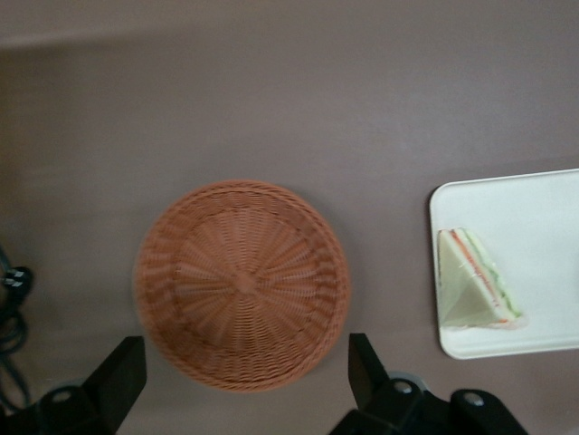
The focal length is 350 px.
For a 230 mm opening, is the round reddish-brown basket narrow enough? True or false? -> false
What is the depth value of the cream tray? -> 513 mm
Depth to the sandwich, please. -> 483 mm
